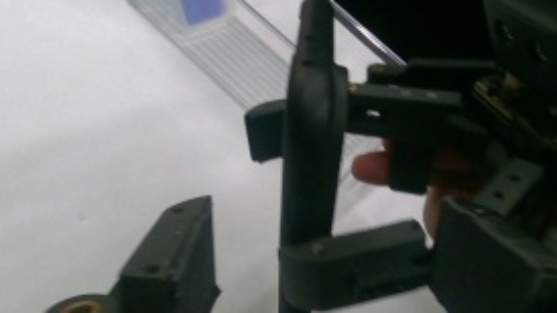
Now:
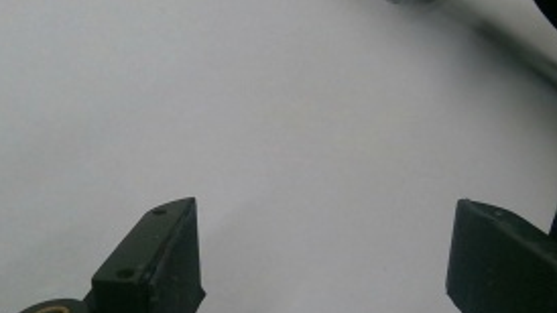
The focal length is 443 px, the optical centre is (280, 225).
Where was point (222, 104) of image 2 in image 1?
out of view
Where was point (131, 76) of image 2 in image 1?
[23, 307]
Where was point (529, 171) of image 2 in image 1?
out of view
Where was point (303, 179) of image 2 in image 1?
out of view
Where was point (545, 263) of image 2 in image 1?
on the gripper
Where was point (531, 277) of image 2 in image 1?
on the gripper
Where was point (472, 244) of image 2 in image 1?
on the gripper
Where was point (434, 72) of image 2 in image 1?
hidden
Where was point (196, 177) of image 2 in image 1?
out of view
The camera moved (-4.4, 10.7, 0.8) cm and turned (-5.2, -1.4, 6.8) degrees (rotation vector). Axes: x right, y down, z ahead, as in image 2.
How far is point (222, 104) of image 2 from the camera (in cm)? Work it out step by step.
In image 1: out of view, so can't triangulate
Depth ~ 22.2 cm
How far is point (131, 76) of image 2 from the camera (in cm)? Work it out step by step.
In image 1: (23, 307)
Lens distortion: small
Corrected for the turn = (23, 307) rotated by (5.2, 1.4, -6.8) degrees = (50, 293)
Shift in y = 293 - 76 = 217 px
Pixels from centre = 293 - 225 = 68 px
Depth = (focal length * move down - pixels from centre * move ahead) / shift = (443 * 10.7 - 68 * 0.8) / 217 = (4740.1 - 54.4) / 217 = 4685.7 / 217 = 21.6 cm
